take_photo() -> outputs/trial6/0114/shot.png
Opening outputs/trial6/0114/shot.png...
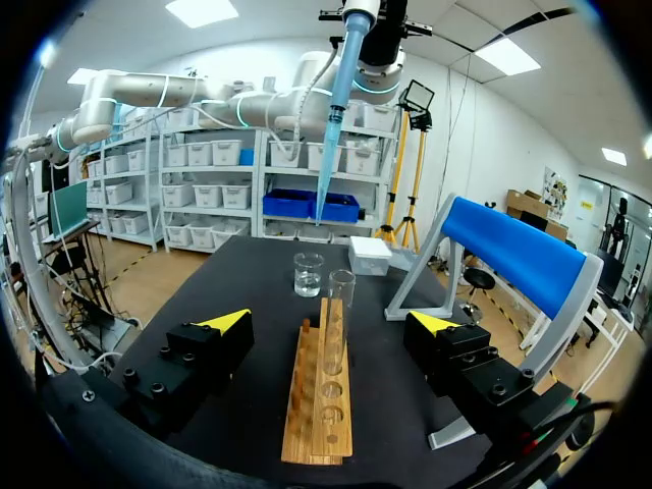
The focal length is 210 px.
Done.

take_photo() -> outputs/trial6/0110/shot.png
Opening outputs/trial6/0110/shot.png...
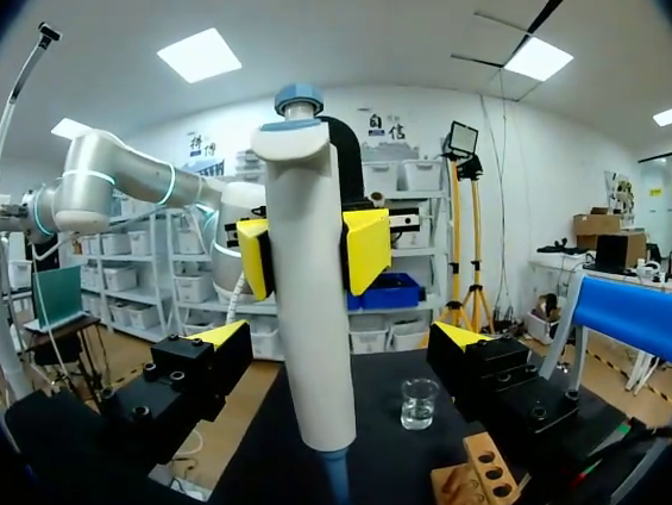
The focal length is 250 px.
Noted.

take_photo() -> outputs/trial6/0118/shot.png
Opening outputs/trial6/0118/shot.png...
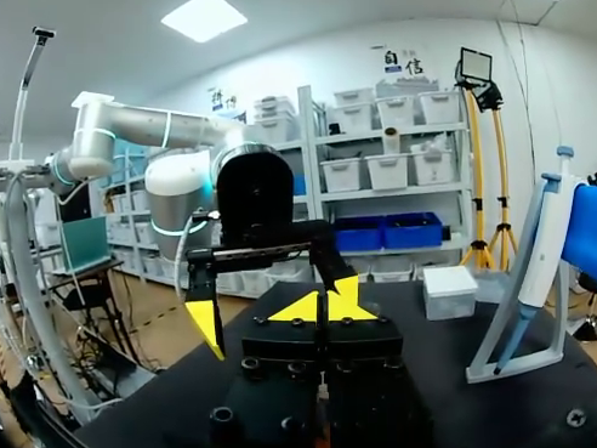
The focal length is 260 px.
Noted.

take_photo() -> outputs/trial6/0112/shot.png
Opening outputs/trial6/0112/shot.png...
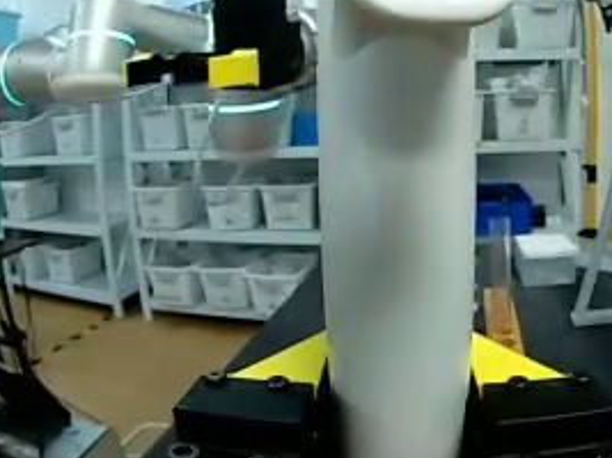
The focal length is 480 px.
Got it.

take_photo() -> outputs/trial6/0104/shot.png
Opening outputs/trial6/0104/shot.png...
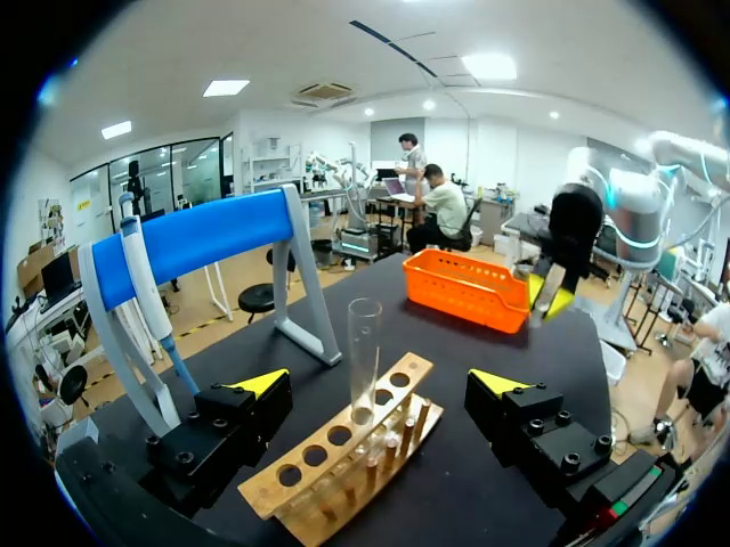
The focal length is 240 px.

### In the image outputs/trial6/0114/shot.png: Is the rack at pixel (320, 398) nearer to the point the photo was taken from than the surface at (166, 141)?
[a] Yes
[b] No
a

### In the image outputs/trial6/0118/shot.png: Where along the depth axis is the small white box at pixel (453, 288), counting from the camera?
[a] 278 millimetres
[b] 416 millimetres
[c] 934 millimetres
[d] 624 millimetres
b

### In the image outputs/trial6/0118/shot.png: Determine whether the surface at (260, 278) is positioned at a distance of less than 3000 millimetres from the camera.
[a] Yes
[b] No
a

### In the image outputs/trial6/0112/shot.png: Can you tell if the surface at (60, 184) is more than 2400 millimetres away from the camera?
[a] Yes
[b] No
a

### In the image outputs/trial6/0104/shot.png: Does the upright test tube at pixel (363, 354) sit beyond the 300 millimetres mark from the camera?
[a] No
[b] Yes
a

